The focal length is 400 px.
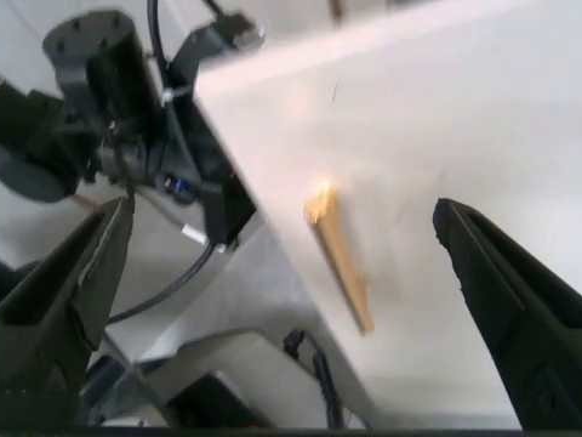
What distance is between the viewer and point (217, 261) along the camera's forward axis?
1.040m

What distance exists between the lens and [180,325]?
98.0 centimetres

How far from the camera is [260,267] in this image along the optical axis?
100.7 cm

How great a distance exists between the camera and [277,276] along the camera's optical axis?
3.209ft

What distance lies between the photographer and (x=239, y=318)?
3.090 ft

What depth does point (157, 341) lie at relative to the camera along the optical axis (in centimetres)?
98.5

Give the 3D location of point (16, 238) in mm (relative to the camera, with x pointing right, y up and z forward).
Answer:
(-467, -34, 640)

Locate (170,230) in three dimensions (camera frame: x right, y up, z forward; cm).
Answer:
(-27.1, -2.6, 87.7)

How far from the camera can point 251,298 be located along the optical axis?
965 millimetres

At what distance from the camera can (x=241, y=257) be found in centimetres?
104.7

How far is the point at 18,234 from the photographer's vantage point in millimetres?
640
